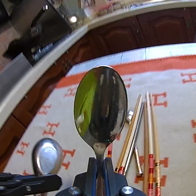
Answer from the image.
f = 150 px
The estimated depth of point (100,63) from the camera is 22 inches.
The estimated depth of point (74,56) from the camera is 33 inches.
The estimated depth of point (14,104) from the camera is 18 inches.
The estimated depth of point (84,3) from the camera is 40 inches.
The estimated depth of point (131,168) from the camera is 8 inches.
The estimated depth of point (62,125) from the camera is 14 inches.
